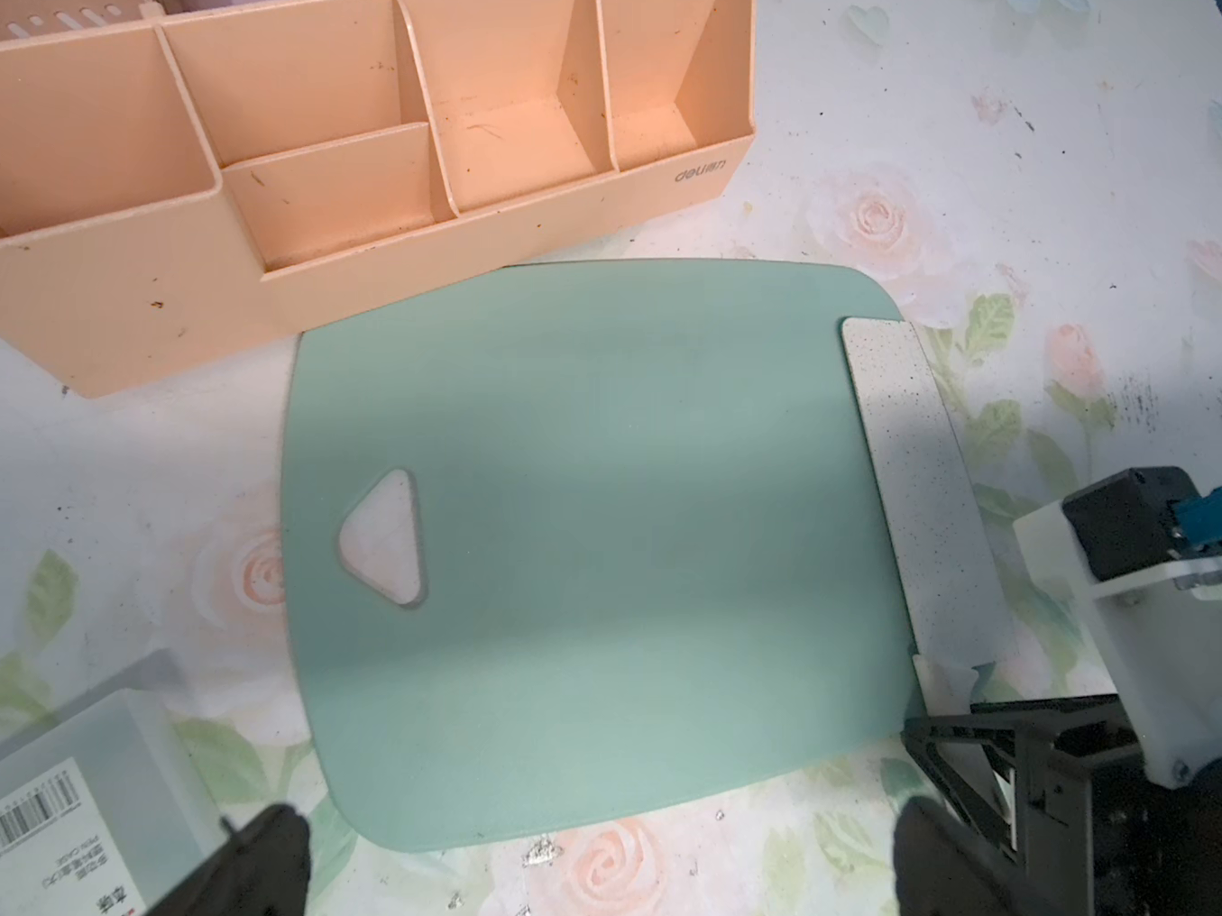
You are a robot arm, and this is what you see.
width (the cutting board) (centimeters) = 29.0
the orange file organiser at x=316, y=168 ↔ the knife at x=910, y=470 distance (centimeters) = 31.7
the translucent sleeve at x=52, y=816 / the cutting board at x=595, y=544 distance (centimeters) = 20.7
